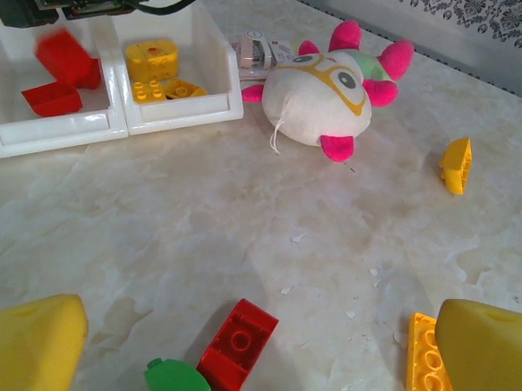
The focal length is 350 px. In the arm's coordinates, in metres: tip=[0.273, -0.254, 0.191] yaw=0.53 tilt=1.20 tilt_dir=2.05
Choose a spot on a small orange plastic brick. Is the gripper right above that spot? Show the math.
Small orange plastic brick: at (428, 380)
Going straight down, the gripper lands: below the image
Offset right in the image ≈ 0.141 m
Offset up in the image ≈ 0.029 m
Image right, in the arm's axes = (cos(yaw), sin(yaw)) = (cos(0.53), sin(0.53)) = (0.863, 0.506)
Image up, in the arm's axes = (-sin(yaw), cos(yaw)) = (-0.506, 0.863)
Move = offset right × image right + offset up × image up = 0.141 × (0.863, 0.506) + 0.029 × (-0.506, 0.863) = (0.107, 0.096) m
New position = tip + move = (0.273, -0.254) + (0.107, 0.096) = (0.380, -0.158) m
Length of the move = √(0.107² + 0.096²) = 0.144 m
Lined up (within 0.02 m)? 0.144 ≥ 0.02, so no
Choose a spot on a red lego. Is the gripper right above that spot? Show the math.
Red lego: at (229, 359)
Going straight down, the gripper lands: below the image
Offset right in the image ≈ 0.000 m
Offset up in the image ≈ 0.034 m
Image right, in the arm's axes = (cos(yaw), sin(yaw)) = (cos(0.53), sin(0.53)) = (0.863, 0.506)
Image up, in the arm's axes = (-sin(yaw), cos(yaw)) = (-0.506, 0.863)
Move = offset right × image right + offset up × image up = 0.000 × (0.863, 0.506) + 0.034 × (-0.506, 0.863) = (-0.017, 0.029) m
New position = tip + move = (0.273, -0.254) + (-0.017, 0.029) = (0.256, -0.225) m
Length of the move = √((-0.017)² + 0.029²) = 0.034 m
Lined up (within 0.02 m)? 0.034 ≥ 0.02, so no
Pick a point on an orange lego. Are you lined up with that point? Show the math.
Orange lego: at (456, 162)
Going straight down, the gripper lands: below the image
Offset right in the image ≈ 0.221 m
Offset up in the image ≈ 0.230 m
Image right, in the arm's axes = (cos(yaw), sin(yaw)) = (cos(0.53), sin(0.53)) = (0.863, 0.506)
Image up, in the arm's axes = (-sin(yaw), cos(yaw)) = (-0.506, 0.863)
Move = offset right × image right + offset up × image up = 0.221 × (0.863, 0.506) + 0.230 × (-0.506, 0.863) = (0.074, 0.310) m
New position = tip + move = (0.273, -0.254) + (0.074, 0.310) = (0.347, 0.056) m
Length of the move = √(0.074² + 0.310²) = 0.319 m
Lined up (within 0.02 m)? 0.319 ≥ 0.02, so no
